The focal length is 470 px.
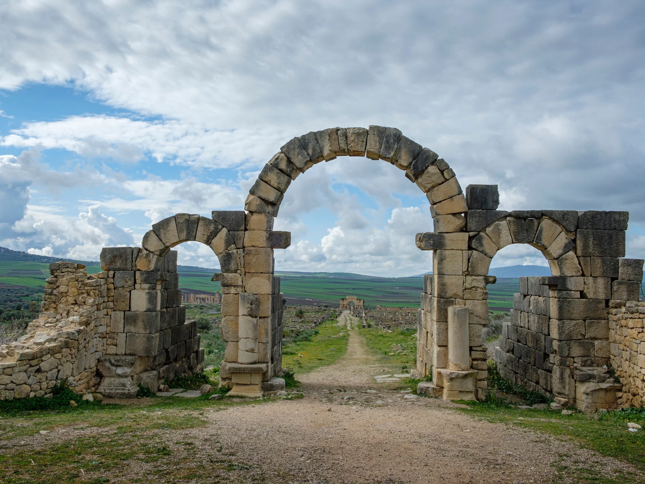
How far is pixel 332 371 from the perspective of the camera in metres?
15.7

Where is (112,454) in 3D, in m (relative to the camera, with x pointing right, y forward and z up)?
(-2.71, 6.12, -2.75)

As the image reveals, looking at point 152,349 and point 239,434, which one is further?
point 152,349

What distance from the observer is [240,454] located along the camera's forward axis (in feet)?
20.5

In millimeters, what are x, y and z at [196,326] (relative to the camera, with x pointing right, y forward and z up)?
(-3981, 14922, -2666)

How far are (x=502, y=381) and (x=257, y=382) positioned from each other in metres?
7.53

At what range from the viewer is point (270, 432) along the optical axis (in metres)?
7.38

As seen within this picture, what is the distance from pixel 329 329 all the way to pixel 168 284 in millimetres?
22177

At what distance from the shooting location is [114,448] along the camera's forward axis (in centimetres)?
636

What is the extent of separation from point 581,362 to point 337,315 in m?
41.3

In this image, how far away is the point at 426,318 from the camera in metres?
12.7

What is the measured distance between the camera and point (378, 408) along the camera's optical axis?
9.65 meters

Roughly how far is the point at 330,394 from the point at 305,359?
24.2 feet

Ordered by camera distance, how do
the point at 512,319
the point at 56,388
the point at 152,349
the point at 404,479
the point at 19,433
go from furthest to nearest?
the point at 512,319
the point at 152,349
the point at 56,388
the point at 19,433
the point at 404,479

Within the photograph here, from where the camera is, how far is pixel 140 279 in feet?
38.2

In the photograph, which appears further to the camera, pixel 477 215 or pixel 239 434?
pixel 477 215

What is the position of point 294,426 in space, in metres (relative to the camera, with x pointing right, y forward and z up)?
(-0.46, 7.84, -3.06)

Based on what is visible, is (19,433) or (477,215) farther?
(477,215)

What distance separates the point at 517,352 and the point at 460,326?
398 cm

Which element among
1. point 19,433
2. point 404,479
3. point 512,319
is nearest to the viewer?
point 404,479

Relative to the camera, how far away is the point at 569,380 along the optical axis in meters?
10.6

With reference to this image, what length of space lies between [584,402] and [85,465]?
9.76 metres

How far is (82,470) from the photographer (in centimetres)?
555
